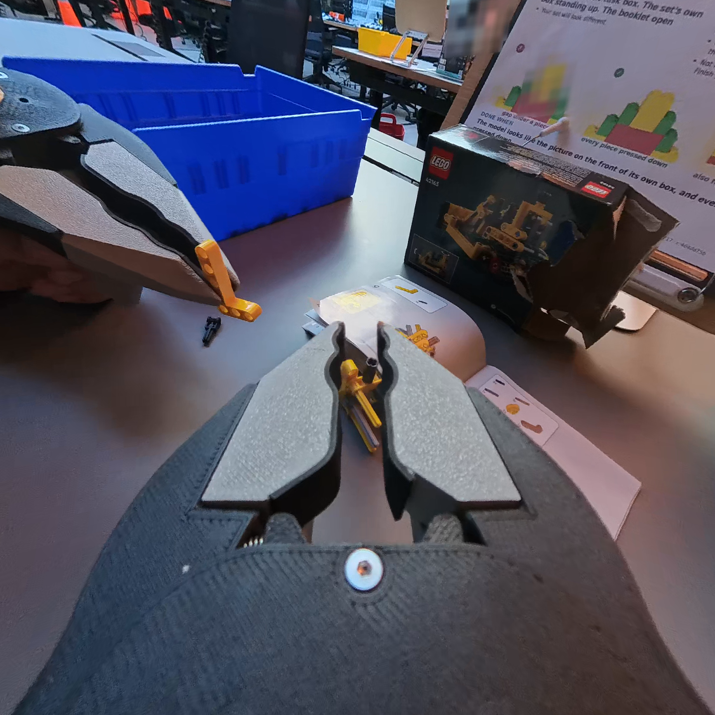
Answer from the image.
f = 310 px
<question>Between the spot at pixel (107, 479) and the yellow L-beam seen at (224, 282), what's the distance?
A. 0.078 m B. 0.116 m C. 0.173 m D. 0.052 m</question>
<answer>B.</answer>
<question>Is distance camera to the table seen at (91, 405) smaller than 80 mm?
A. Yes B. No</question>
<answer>B.</answer>
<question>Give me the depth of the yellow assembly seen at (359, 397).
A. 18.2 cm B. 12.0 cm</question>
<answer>A.</answer>
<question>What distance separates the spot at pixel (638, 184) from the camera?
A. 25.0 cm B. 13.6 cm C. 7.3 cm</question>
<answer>A.</answer>
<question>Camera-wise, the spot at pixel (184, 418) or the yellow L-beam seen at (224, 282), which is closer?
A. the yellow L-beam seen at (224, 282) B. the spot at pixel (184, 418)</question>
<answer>A.</answer>
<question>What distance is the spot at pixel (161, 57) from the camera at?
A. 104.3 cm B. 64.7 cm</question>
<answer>A.</answer>
